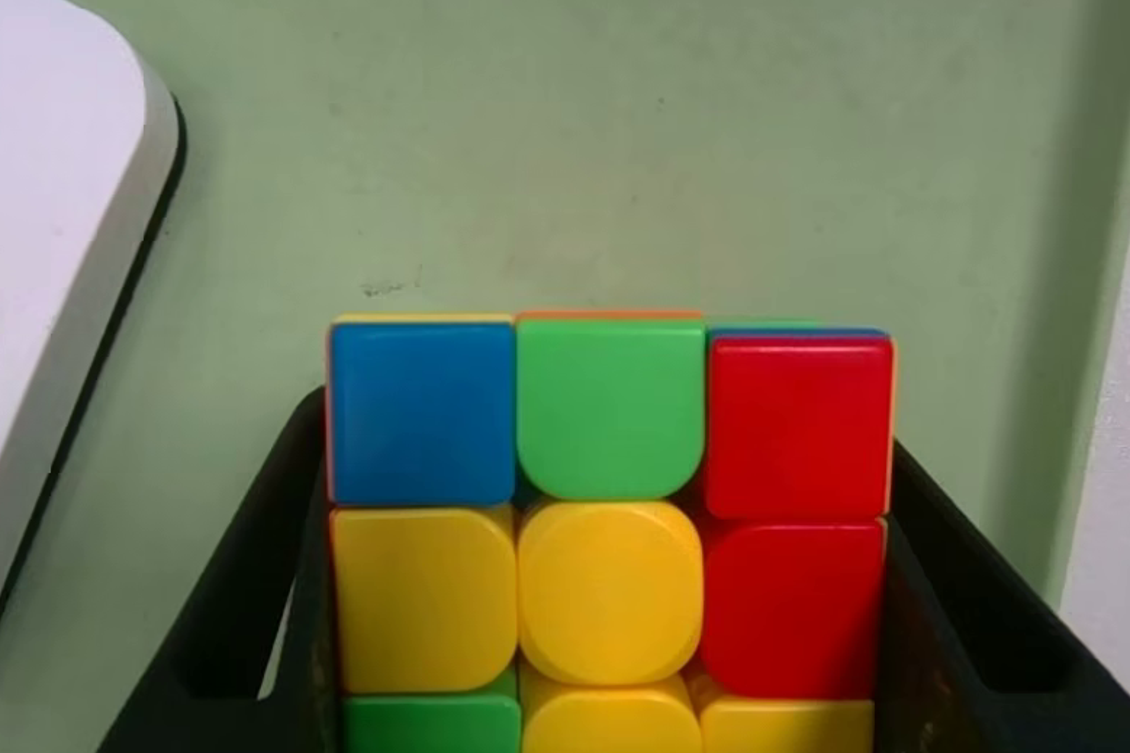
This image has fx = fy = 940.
The cube at [609, 582] measures 20 millimetres across.
The cube at [609, 582] appears at a camera distance of 100 millimetres.
